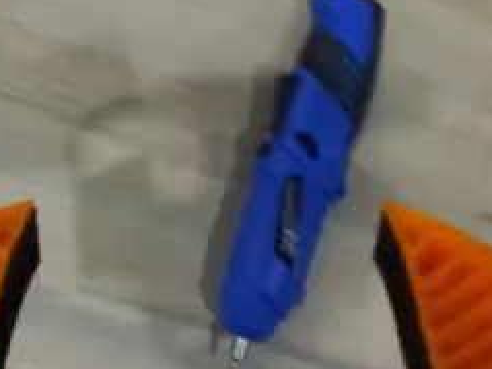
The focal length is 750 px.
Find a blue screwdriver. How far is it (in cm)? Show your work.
Position in the image: (324, 91)
Opposite edges: (254, 171), (339, 195)
Size in pixels = sqrt((339 - 254)**2 + (195 - 171)**2) = 88 px
Physical size ~ 4.9 cm
Distance from the camera = focal length * physical size / size in pixels = 750 * 4.9 / 88 = 41.8 cm
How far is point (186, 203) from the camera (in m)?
0.44
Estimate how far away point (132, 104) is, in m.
0.43
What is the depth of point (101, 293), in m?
0.44
